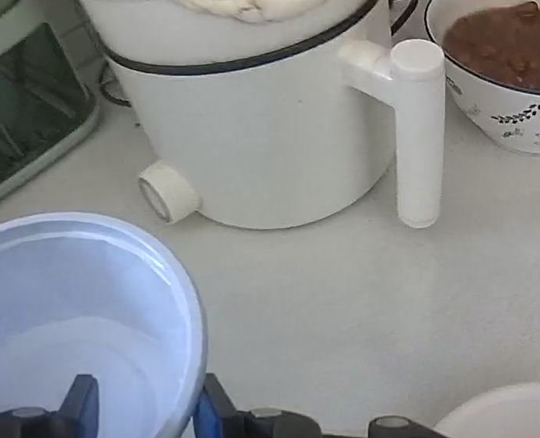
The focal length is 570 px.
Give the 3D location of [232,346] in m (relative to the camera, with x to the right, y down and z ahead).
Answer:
(-0.020, 0.072, 0.318)

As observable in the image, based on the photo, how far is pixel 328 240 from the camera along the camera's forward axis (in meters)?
0.36

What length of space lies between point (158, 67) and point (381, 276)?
17.2cm

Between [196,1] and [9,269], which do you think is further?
[196,1]

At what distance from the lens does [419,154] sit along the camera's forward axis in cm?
28.4

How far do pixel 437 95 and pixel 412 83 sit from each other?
1.4 centimetres

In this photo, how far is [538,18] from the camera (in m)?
0.38

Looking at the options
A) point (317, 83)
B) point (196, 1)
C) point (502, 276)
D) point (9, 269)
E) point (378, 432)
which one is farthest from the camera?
point (502, 276)

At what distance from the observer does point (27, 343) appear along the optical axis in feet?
0.58

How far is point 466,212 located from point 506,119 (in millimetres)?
64

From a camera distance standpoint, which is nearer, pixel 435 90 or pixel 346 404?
pixel 435 90

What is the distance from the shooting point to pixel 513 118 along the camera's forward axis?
322 millimetres

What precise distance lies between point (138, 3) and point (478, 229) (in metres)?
0.23

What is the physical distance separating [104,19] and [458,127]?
10.07 inches

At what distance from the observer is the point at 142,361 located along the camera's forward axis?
0.550 feet

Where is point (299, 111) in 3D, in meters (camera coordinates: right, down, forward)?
(0.016, -0.055, 0.291)

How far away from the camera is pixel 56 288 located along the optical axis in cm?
17.7

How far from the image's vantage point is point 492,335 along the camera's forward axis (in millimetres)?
294

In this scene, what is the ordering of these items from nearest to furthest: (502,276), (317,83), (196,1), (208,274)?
(196,1), (317,83), (502,276), (208,274)

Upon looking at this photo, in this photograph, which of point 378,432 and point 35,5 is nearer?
point 378,432

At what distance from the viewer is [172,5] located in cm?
24.1

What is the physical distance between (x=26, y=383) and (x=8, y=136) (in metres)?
0.31

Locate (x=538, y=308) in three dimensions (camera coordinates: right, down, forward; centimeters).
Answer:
(15.5, 4.7, 29.8)
